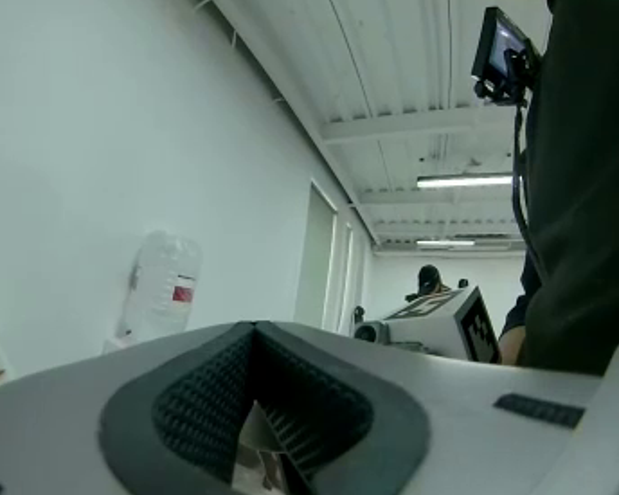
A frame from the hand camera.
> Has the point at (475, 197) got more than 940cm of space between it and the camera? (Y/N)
N
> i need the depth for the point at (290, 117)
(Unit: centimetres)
Roughly 238.8cm from the viewpoint.
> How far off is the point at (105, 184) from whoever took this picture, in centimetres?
That's 85.8cm.
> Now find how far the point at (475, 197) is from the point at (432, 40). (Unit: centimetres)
I'd say 280.3cm.
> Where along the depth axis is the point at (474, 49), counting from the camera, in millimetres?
1603mm or so.
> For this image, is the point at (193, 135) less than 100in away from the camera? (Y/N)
Y
